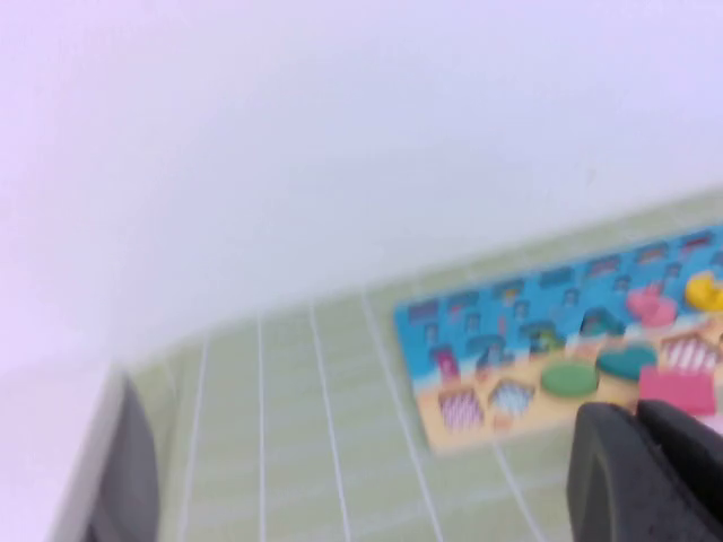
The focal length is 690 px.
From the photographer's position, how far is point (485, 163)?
24.76 inches

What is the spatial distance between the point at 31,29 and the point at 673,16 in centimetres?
51.6

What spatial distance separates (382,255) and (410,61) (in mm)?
182

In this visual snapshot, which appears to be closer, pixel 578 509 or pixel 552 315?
pixel 578 509

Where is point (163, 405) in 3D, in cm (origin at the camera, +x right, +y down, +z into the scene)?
(-17.8, 11.5, 61.2)

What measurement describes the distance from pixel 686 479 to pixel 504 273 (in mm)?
535

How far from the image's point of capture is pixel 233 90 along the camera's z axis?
562mm

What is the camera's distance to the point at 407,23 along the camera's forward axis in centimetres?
55.6

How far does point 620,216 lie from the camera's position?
66.2cm

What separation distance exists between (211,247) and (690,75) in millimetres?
453

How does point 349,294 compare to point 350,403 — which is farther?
point 349,294

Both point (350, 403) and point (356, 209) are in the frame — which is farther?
point (356, 209)

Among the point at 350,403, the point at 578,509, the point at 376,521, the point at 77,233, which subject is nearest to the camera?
the point at 578,509

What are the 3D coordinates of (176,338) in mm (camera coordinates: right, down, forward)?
(-179, 60, 661)

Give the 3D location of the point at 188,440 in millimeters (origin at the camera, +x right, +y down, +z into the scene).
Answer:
(-129, 121, 507)

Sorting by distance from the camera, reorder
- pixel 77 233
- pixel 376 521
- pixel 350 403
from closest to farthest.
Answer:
pixel 376 521, pixel 350 403, pixel 77 233

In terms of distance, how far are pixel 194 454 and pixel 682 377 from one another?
324mm

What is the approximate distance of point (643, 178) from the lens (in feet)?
2.161

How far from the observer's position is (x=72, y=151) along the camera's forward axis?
0.566 metres

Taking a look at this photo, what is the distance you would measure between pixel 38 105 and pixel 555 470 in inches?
18.31

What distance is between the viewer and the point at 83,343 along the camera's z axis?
2.123 ft

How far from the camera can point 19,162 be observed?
1.849ft

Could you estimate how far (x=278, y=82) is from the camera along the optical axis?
1.850ft
